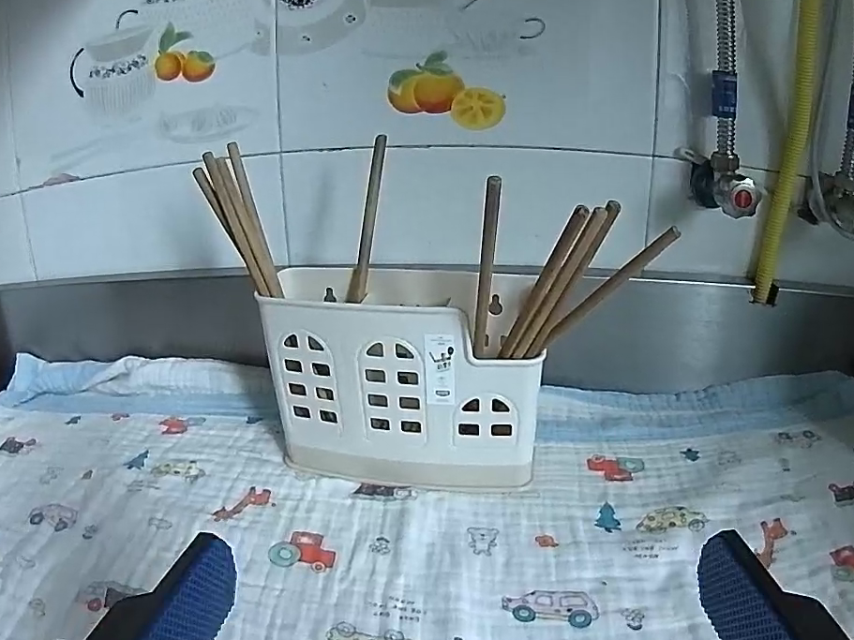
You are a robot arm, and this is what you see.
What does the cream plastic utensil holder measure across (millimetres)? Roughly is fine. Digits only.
187
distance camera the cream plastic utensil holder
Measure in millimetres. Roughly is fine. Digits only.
385
